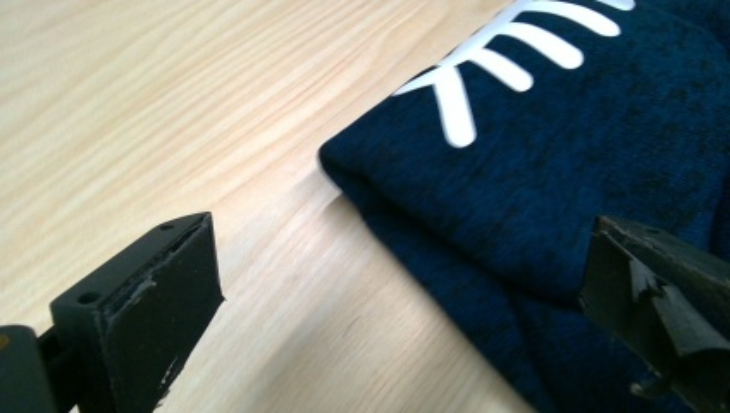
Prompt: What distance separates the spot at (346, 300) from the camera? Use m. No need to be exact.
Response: Close to 0.13 m.

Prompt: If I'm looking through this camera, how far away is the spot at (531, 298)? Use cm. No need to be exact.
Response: That's 12 cm.

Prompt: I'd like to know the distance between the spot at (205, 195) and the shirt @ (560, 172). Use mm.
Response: Roughly 137 mm.

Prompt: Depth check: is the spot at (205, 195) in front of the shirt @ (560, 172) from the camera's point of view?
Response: Nope

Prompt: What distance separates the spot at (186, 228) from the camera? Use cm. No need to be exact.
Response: I'd say 8 cm.

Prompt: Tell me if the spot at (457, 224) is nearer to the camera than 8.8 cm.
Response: Nope

